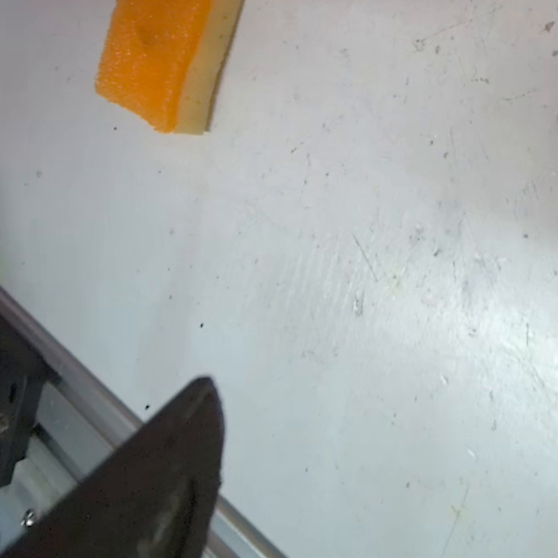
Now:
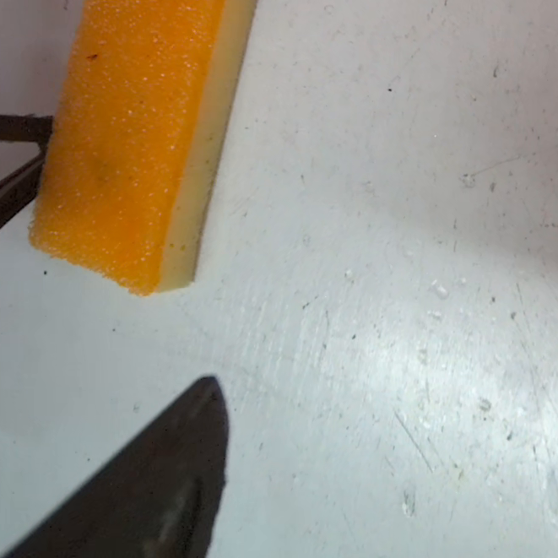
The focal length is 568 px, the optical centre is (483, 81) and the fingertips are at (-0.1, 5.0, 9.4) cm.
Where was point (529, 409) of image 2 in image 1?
[453, 231]
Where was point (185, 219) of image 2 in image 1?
[201, 79]
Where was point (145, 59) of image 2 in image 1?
out of view
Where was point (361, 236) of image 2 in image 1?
[337, 93]
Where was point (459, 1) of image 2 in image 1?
out of view
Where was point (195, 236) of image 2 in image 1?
[210, 94]
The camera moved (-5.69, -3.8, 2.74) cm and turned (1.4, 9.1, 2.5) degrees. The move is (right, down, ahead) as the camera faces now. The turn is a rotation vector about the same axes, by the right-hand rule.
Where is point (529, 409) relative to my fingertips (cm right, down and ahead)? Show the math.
Match in image 1: (453, 231)
Lens distortion: small
Without the rotation = (453, 231) rotated by (-1.4, -9.1, -2.5) degrees = (368, 252)
Shift in x = 368 − 529 = -161 px
Pixels from centre = 368 − 483 = -115 px
Depth = (focal length × move right − pixels from centre × move ahead) / shift = (568 × (-5.69) − (-115) × 2.74) / (-161) = (-3231.92 − (-315.1)) / (-161) = -2916.82 / (-161) = 18.1 cm
Right of the camera ≈ 1.5 cm
Down from the camera ≈ 9.8 cm
Offset = (right, down, depth) − fingertips = (1.5, 9.8, 18.1) − (-0.1, 5.0, 9.4) = (1.6, 4.8, 8.7) cm
Would closing now pinch that exact spot? no
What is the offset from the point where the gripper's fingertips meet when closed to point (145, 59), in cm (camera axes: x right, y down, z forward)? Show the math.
Match in image 1: out of view, so can't triangulate
Estimated depth ≈ 22.3 cm
Right of the camera = (x − centre x) × depth / focal length = (145 − 483) × 22.3 / 568 = -13.3 cm
Down from the camera = (y − centre y) × depth / focal length = (59 − 81) × 22.3 / 568 = -0.9 cm
Offset = (right, down, depth) − fingertips = (-13.3, -0.9, 22.3) − (-0.1, 5.0, 9.4) = (-13.2, -5.9, 12.9) cm
Would closing now pinch that exact spot? no
